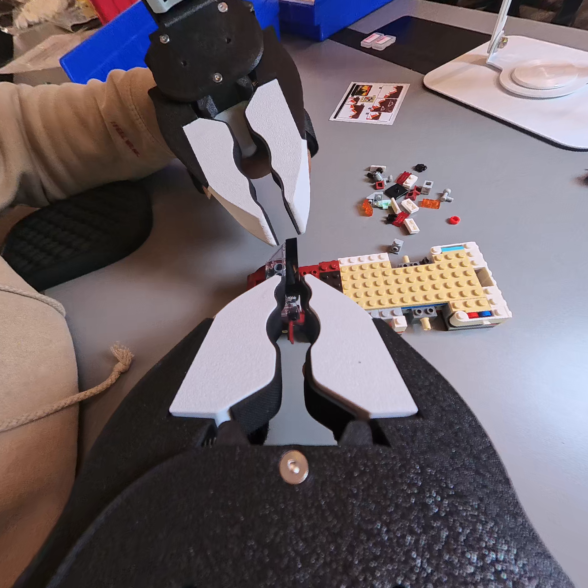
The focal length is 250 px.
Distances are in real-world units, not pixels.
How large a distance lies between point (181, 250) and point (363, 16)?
1.919 ft

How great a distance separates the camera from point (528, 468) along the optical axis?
0.464ft

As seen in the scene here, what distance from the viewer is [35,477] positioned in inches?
5.85

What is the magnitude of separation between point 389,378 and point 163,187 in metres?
0.362

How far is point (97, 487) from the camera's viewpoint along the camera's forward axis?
50 mm

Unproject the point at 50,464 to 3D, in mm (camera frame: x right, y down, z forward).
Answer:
(-154, 108, 156)

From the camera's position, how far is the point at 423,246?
220mm

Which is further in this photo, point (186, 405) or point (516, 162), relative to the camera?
point (516, 162)

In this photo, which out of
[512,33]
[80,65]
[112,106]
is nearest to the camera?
[112,106]

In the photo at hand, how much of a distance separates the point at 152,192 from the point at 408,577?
1.287 ft

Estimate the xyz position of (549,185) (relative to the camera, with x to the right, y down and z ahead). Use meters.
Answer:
(0.237, -0.100, 0.229)

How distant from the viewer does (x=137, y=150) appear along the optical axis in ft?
0.885

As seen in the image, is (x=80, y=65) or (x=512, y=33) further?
(x=512, y=33)

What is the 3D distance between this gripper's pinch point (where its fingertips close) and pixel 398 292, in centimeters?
8.8

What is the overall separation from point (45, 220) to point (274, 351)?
380 mm

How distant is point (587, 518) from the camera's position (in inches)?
5.06

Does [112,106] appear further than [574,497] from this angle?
Yes

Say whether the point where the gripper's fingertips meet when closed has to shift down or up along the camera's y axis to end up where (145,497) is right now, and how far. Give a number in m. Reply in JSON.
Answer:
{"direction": "down", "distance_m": 0.046}

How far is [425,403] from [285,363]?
0.444 feet

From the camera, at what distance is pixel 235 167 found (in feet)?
0.507

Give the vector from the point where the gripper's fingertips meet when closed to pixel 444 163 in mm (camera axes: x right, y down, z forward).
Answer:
(161, -131, 119)

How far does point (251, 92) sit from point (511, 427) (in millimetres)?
265

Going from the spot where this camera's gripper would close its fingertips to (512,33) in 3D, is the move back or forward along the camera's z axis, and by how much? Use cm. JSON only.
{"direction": "forward", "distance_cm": 21.7}

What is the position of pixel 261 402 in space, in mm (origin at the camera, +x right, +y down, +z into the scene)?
(-9, 30, 69)

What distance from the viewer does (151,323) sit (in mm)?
229

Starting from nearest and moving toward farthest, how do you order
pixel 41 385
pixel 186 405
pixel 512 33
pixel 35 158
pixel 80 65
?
pixel 186 405
pixel 41 385
pixel 35 158
pixel 80 65
pixel 512 33

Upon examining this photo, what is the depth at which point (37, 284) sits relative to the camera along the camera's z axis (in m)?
0.264
